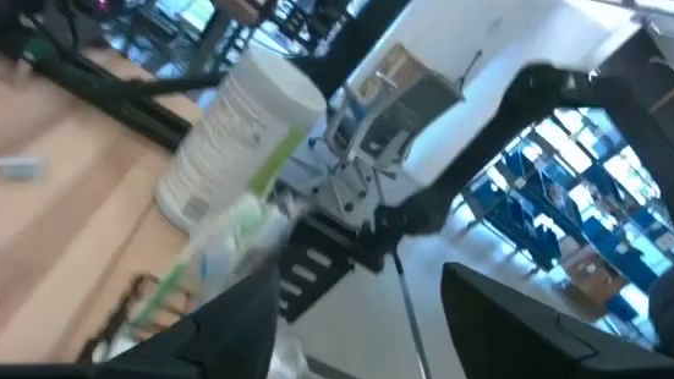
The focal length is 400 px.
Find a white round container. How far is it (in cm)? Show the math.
Pixel: (268, 106)
Opposite edges: (201, 117), (262, 168)
Size in the image = sqrt((262 - 201)**2 + (168 - 117)**2) = 80 px
Real size ~ 8.5 cm
Distance from the camera = focal length * real size / size in the image = 400 * 8.5 / 80 = 42.5 cm
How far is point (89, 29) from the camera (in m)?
0.605
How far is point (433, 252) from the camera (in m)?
3.438
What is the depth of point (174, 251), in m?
0.438
